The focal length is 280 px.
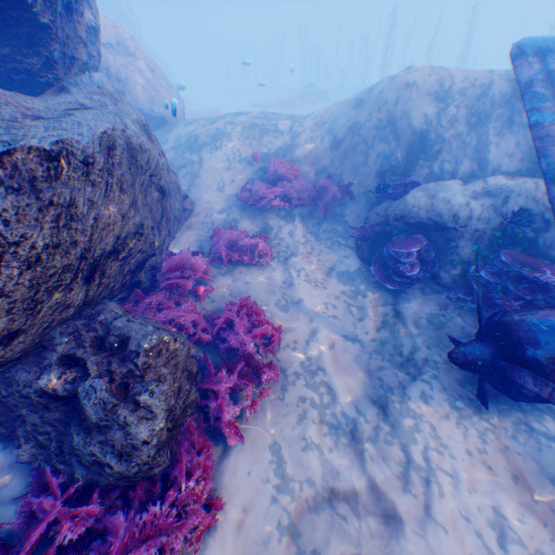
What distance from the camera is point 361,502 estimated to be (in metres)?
3.46

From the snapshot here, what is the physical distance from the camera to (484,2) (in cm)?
6469

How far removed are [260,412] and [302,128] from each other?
398 inches

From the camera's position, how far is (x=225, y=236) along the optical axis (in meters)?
7.50

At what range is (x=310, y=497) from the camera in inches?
136

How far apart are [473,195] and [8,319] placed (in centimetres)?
890

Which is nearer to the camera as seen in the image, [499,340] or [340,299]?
[499,340]

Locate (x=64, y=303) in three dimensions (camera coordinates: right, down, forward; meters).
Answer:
(-2.48, 0.30, 3.23)

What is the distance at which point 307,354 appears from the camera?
16.9ft

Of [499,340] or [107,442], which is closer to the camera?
[107,442]

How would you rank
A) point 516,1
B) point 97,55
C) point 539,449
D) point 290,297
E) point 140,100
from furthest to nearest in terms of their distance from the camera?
1. point 516,1
2. point 140,100
3. point 97,55
4. point 290,297
5. point 539,449

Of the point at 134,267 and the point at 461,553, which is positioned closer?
the point at 461,553

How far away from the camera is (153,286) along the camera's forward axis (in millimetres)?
5875

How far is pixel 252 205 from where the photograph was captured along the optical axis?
8641 mm

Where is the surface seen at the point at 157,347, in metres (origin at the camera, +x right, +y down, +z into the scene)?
(-1.43, 0.83, 3.31)

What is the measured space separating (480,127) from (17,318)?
1102cm

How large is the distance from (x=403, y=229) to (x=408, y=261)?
1.10 metres

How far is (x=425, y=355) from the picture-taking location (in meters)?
5.22

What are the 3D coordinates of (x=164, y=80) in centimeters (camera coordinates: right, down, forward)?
(-598, -1043, 1466)

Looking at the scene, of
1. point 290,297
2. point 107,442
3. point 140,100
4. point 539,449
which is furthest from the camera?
point 140,100

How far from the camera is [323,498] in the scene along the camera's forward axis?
136 inches

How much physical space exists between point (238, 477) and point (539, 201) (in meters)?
8.26

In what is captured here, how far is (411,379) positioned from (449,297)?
228 centimetres
